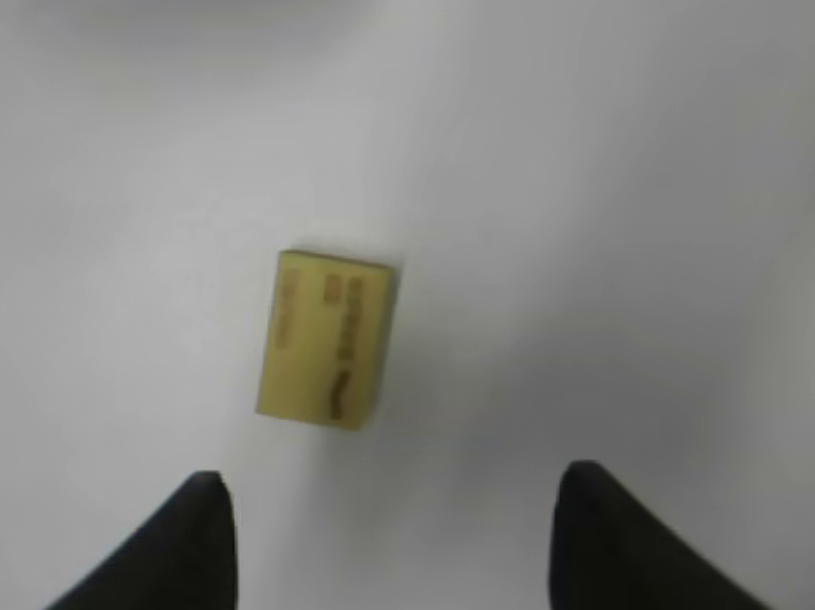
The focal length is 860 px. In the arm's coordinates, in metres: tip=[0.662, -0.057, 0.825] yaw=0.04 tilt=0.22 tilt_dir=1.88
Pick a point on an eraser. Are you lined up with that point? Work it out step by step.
Eraser: pixel (333, 306)
Spot straight below the gripper: (405, 432)
Error right in the picture ≈ -0.012 m
Error up in the picture ≈ 0.025 m
Picture right, in the arm's axes = (cos(yaw), sin(yaw)) = (cos(0.04), sin(0.04)) = (0.999, 0.040)
Picture up, in the arm's axes = (-sin(yaw), cos(yaw)) = (-0.040, 0.999)
Move = error right × picture right + error up × picture up = -0.012 × (0.999, 0.040) + 0.025 × (-0.040, 0.999) = (-0.013, 0.024) m
New position = tip + move = (0.662, -0.057) + (-0.013, 0.024) = (0.649, -0.033) m
Distance to move = √((-0.013)² + 0.024²) = 0.027 m
Lined up (within 0.02 m)? 0.027 ≥ 0.02, so no
